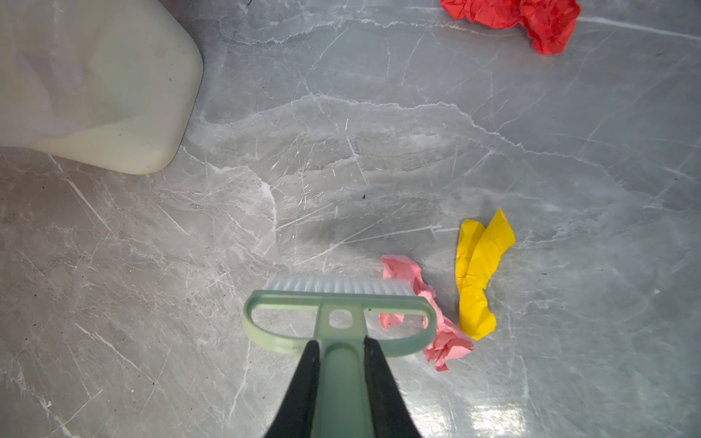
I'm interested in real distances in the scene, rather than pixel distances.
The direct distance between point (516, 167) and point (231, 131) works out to 11.4 in.
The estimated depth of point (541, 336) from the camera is 7.3 in.
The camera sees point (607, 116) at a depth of 7.6 in.
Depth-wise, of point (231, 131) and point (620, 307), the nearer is point (620, 307).
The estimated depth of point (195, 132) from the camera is 11.6 in.
